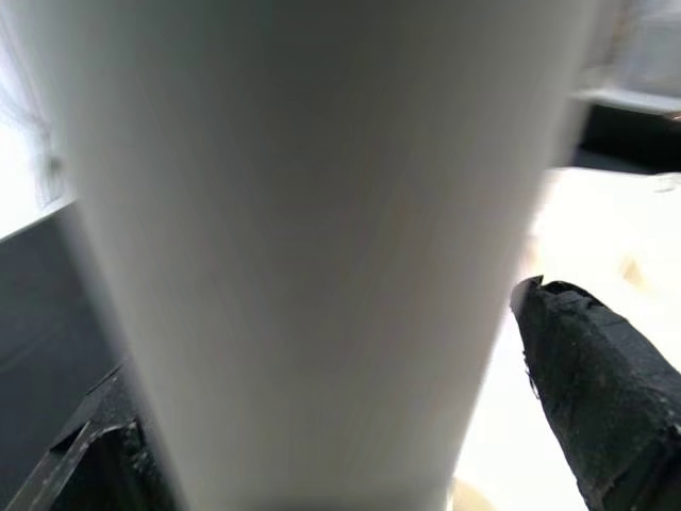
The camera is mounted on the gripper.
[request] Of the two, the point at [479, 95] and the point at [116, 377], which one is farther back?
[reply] point at [116, 377]
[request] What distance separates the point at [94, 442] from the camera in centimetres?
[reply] 6.0
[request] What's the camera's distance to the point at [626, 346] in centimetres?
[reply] 6.9
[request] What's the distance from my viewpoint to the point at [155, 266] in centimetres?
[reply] 4.7
